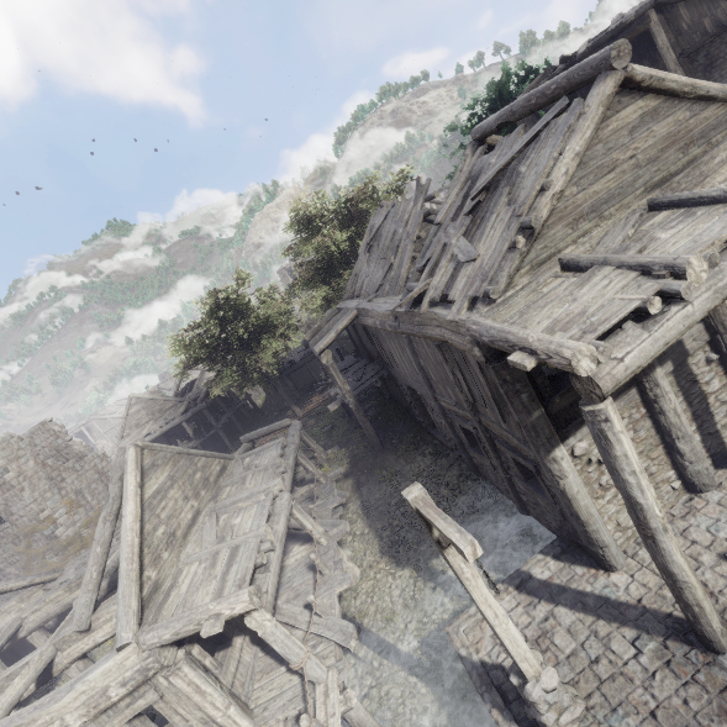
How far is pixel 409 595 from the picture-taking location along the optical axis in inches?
468

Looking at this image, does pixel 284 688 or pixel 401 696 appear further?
pixel 401 696

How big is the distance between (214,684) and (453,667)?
5.45 meters

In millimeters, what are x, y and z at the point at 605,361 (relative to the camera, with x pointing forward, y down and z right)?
(5483, -43, 3299)

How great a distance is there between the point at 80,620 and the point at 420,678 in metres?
8.93

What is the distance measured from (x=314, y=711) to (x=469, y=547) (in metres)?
6.88

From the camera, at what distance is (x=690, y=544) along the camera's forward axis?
7867 mm

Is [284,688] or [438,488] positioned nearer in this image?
[284,688]

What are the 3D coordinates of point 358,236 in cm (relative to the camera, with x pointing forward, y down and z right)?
(2665, -869, -37)

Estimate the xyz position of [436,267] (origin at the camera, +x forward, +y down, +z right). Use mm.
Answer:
(9844, -2419, 1807)

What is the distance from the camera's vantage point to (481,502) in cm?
1319

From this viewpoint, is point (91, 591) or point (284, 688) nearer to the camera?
point (284, 688)

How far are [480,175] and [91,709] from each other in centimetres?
1465

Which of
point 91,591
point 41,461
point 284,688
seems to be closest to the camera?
point 284,688

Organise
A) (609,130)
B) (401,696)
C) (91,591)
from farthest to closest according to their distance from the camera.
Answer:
(91,591) → (401,696) → (609,130)

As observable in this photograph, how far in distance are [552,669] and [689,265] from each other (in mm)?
6283

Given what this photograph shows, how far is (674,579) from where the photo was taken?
6.06 m

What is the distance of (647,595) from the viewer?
7524 mm

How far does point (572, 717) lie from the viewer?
20.3ft

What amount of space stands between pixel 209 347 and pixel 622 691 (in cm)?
2471

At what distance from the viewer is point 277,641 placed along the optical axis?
834 centimetres

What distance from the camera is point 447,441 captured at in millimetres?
14588

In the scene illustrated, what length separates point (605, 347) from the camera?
5.45 meters
